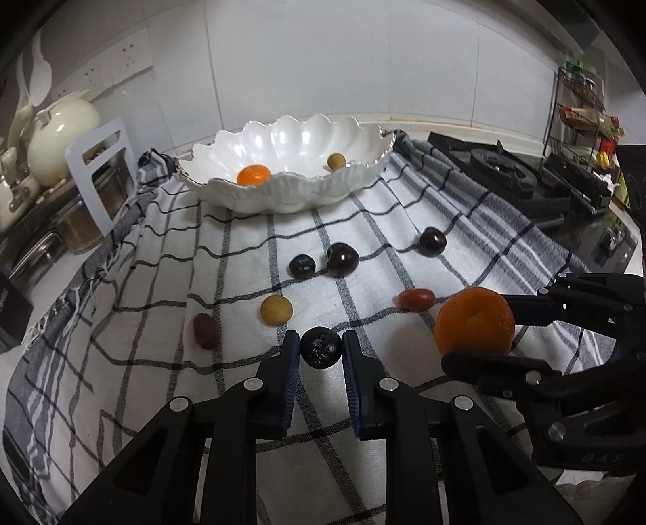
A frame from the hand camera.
<question>Estimate depth: pixel (307, 252). In m, please. Round it.</question>
<answer>0.23</answer>
<question>In three-dimensional space, how far apart are pixel (474, 132) and pixel (525, 359), in m? Round it.</question>
<answer>0.65</answer>
<question>Can you tell how far pixel (376, 367) is from the camera, in m? Round it.</question>
<answer>0.09</answer>
<question>From where this photo was taken, how far away is pixel (525, 359), in m? Round it.</question>
<answer>0.07</answer>
<question>Report the depth value at pixel (317, 343). In m, please. Round it.</question>
<answer>0.12</answer>
<question>Order pixel (473, 379) and pixel (474, 132) by distance to the camera: which is closest?</question>
<answer>pixel (473, 379)</answer>
<question>Is pixel (295, 434) more than 0.18 meters from where the picture was taken?</question>
<answer>Nope</answer>
